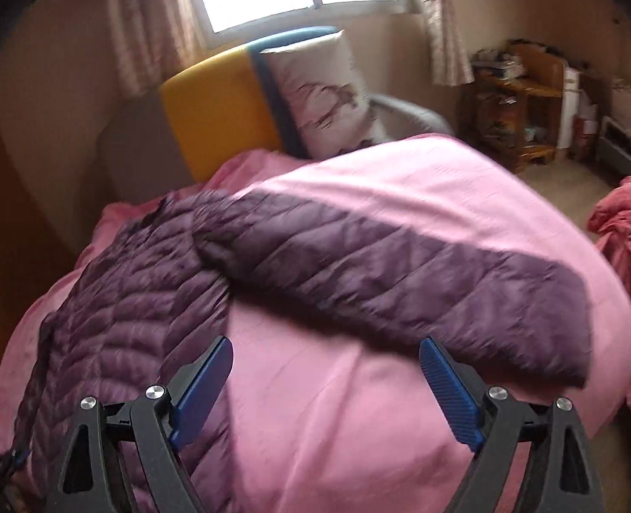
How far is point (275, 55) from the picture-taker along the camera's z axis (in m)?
0.742

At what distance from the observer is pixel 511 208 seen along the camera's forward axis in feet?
1.222

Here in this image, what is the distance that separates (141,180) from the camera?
0.888 meters

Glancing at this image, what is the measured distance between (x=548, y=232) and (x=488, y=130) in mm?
1436

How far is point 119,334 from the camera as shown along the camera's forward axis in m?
0.294

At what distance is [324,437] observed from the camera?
203 mm

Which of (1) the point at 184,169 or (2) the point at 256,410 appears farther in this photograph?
(1) the point at 184,169

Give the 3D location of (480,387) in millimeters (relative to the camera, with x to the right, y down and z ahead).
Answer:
(52, 41, 64)

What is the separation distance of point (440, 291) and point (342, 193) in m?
0.254

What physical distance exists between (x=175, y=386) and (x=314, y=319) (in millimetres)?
248

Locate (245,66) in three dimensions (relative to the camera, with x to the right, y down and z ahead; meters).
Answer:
(-0.279, -0.745, 0.807)

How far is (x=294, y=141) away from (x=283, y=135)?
5.1cm

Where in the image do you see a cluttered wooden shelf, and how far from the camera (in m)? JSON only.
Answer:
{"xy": [517, 106], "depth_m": 1.037}

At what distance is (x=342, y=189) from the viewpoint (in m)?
0.468

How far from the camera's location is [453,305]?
0.266 metres

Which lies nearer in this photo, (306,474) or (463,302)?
(306,474)

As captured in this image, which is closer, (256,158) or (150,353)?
(150,353)

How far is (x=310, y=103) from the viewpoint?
843mm
